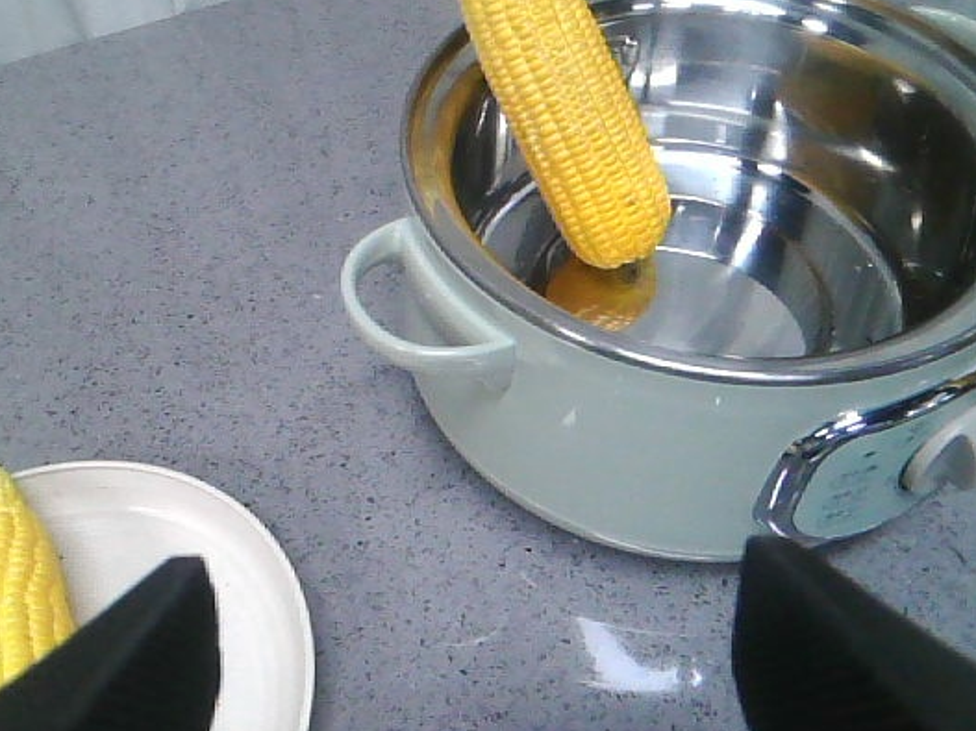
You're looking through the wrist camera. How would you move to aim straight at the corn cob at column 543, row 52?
2.9 centimeters to the right, 5.7 centimeters up
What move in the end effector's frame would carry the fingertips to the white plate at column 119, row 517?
14.5 centimeters to the left, 12.4 centimeters down, 23.4 centimeters forward
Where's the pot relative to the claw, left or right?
right
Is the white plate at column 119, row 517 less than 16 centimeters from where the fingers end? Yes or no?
no
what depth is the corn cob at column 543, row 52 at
about 35.0 centimeters
